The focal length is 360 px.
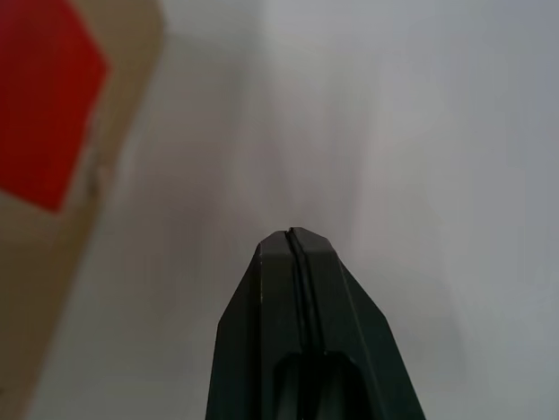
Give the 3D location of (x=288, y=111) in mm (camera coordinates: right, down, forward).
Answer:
(3, -37, 133)

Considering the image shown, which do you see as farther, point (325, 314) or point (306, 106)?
point (306, 106)

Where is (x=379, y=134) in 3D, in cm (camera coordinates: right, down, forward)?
(3.6, -2.8, 13.0)

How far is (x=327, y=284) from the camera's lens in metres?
0.067

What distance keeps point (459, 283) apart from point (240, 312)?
7.8cm

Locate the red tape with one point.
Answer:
(39, 104)

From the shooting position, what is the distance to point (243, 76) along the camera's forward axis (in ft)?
0.454

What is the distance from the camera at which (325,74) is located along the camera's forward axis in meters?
0.140

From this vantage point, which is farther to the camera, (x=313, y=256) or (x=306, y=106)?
(x=306, y=106)

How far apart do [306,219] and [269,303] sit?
0.057 metres

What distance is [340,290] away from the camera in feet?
0.216

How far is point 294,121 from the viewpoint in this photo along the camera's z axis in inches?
5.17

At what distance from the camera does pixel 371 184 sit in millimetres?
123

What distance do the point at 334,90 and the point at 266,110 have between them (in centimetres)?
2.8

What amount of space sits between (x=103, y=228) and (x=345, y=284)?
0.278 ft

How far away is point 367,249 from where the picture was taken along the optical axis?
0.115 meters

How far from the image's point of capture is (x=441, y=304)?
0.353 ft
